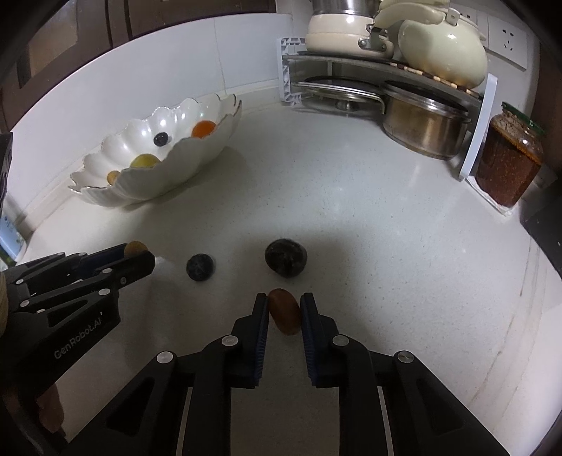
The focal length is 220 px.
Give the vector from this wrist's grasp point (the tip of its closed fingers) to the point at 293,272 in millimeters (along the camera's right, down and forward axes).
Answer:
(5, -15, 17)

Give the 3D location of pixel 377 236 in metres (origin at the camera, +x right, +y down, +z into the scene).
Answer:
(0.082, -0.004, 0.179)

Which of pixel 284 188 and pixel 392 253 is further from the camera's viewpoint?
pixel 284 188

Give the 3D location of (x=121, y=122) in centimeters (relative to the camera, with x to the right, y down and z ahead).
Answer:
(-33.4, -24.2, 29.9)

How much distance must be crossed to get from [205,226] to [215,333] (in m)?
0.10

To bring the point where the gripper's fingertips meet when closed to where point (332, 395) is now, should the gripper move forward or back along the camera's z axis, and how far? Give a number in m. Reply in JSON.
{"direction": "back", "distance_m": 0.025}

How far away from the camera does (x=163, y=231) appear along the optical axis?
19.9cm

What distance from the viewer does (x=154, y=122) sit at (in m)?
0.32

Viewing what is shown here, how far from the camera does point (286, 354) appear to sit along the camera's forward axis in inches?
4.87

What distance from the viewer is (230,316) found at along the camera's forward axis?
0.464 feet

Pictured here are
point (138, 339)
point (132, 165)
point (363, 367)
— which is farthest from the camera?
point (132, 165)

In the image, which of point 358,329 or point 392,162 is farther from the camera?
point 392,162

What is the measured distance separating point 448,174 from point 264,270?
0.981ft

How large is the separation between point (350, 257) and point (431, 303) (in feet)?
0.26

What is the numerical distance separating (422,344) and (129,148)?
0.50 meters

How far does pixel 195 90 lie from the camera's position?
34.9 centimetres

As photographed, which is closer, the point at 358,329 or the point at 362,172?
the point at 358,329

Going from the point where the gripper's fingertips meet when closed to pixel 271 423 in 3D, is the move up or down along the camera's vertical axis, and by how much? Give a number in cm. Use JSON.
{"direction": "down", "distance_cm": 7.2}

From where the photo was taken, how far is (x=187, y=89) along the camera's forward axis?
1.107 feet

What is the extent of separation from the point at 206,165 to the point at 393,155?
269 mm

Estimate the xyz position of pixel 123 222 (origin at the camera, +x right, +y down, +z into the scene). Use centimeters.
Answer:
(-20.1, -2.3, 21.5)

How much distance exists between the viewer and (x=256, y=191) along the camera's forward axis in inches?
8.90

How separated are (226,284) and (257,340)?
3.40 inches

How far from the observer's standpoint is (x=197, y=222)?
20.2cm

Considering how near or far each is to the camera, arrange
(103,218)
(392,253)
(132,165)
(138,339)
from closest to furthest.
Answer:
(138,339)
(392,253)
(132,165)
(103,218)

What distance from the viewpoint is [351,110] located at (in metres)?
0.40

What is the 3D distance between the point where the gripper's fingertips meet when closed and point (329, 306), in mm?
34
